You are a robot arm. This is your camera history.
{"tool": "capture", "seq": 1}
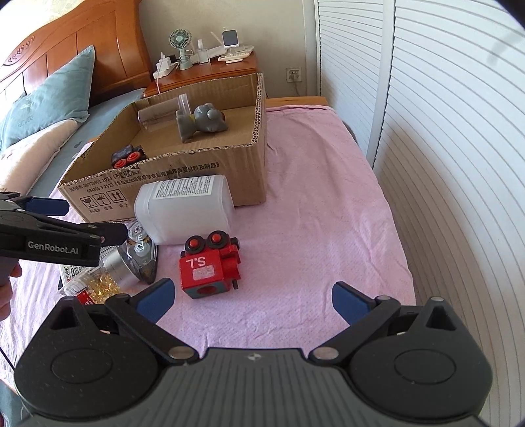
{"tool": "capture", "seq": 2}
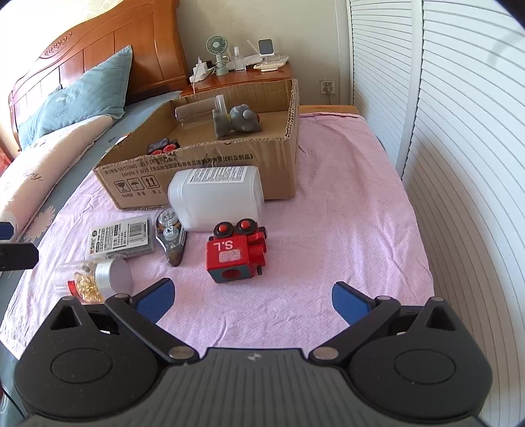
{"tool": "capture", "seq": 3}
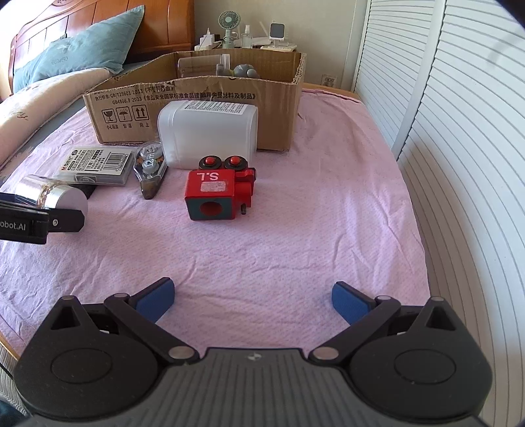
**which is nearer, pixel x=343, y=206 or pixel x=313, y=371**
pixel x=313, y=371

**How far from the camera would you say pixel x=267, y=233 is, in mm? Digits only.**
182

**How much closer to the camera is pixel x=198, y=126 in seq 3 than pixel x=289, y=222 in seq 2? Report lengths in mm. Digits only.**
62

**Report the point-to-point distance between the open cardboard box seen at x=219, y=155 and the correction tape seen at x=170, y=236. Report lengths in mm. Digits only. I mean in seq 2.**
101

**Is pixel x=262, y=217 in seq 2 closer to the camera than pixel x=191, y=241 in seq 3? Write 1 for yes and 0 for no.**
0

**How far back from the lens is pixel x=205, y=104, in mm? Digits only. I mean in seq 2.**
391

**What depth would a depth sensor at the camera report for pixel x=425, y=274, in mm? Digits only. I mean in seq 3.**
157

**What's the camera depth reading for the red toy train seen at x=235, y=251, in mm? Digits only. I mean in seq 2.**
203

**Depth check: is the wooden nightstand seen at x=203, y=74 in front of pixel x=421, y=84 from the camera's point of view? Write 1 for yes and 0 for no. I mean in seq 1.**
0

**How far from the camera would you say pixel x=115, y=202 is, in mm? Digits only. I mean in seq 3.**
202

